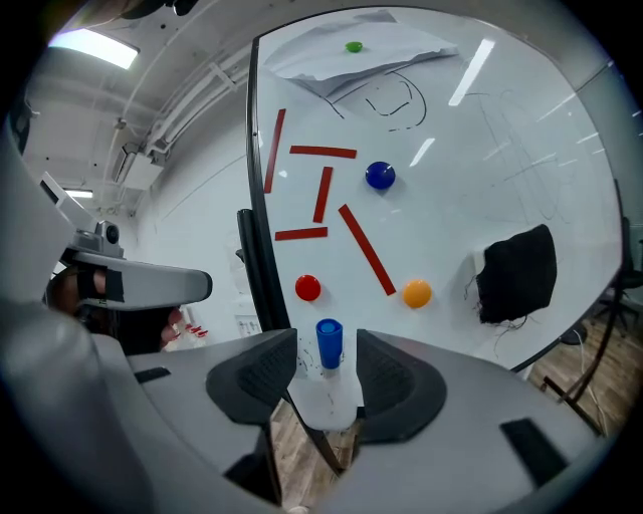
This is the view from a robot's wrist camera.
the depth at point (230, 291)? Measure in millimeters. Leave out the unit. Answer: 1362
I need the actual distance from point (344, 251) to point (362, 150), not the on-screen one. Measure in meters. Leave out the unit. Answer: 0.114
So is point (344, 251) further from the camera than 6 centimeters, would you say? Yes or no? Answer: yes
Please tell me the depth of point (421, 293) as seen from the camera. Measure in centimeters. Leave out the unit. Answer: 13.4
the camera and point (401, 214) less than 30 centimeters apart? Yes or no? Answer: yes
